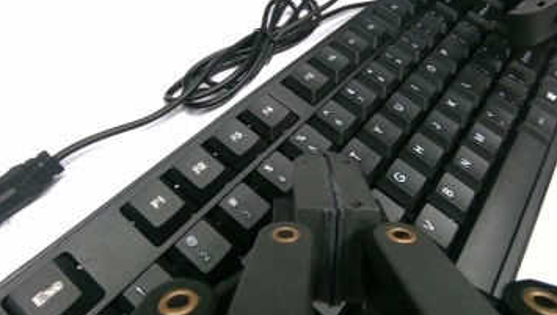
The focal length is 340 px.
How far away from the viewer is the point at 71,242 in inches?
4.26

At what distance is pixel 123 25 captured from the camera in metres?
0.194

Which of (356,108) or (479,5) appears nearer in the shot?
(356,108)

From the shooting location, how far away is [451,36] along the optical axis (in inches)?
7.62

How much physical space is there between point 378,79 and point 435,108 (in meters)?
0.030

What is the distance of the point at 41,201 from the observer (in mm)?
133

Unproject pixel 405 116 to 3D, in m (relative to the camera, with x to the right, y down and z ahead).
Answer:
(0.058, -0.019, 0.153)

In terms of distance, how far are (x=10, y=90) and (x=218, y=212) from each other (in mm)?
122

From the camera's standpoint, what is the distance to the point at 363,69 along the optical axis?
169 mm

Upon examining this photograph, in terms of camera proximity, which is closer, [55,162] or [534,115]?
[55,162]

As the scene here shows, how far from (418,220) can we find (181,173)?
89 mm

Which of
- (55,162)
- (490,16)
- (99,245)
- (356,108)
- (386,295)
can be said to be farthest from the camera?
(490,16)

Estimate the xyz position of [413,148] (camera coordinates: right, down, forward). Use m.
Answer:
(0.058, -0.004, 0.144)

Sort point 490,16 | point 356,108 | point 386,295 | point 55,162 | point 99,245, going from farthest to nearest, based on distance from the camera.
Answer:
point 490,16 > point 356,108 > point 55,162 > point 99,245 > point 386,295

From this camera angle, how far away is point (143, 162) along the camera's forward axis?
14.8 cm

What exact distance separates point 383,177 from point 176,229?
0.080 m

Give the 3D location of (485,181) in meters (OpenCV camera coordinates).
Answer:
(0.093, 0.011, 0.148)

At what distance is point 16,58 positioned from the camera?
172 millimetres

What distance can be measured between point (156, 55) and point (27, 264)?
4.67 inches

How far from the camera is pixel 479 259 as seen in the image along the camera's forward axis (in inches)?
4.80

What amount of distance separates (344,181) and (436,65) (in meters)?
0.127

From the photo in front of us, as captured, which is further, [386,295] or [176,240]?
[176,240]

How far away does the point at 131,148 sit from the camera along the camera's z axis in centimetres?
15.1
